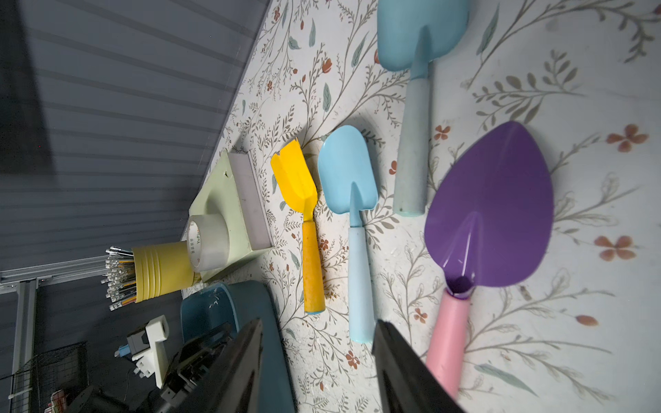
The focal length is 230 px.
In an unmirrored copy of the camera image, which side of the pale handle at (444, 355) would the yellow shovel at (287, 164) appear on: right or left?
left

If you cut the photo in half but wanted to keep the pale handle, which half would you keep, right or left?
right

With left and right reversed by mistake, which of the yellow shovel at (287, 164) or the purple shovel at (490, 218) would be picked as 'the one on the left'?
the purple shovel

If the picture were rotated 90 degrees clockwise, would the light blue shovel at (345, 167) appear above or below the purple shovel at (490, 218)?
above

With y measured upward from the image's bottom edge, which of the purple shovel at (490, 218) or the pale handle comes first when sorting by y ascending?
the pale handle

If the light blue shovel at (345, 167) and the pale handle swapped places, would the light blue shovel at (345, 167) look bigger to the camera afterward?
yes

